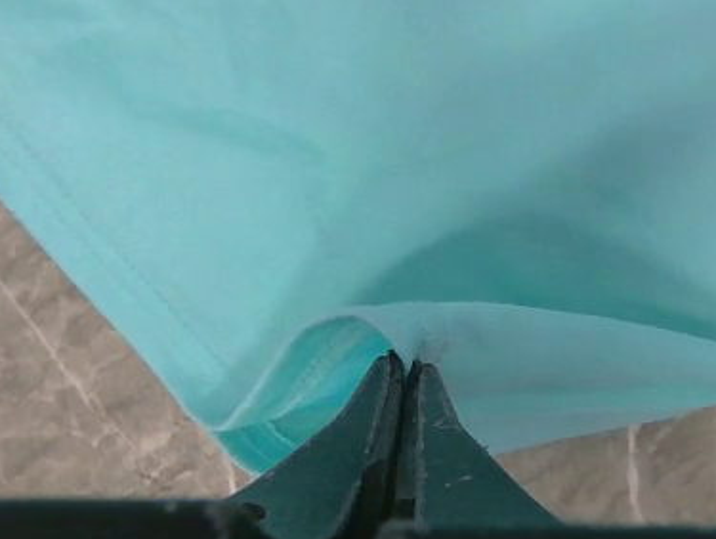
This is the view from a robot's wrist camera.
Question: What depth does the camera see the surface at 251,404 at? In cm, please. Digits only.
Answer: 22.9

Question: What's the z-distance of the surface at 673,287 from the camera? In cm, please. Digits only.
Answer: 21.7

Question: Less than 50 cm from the camera: is that where the surface at 545,473 is?
Answer: yes

Question: Give the depth of the surface at 547,201 relative to the camera. In cm, please. Digits only.
Answer: 21.5

Question: The surface at 491,194 is how far from the camera? In cm, please. Digits only.
Answer: 21.5

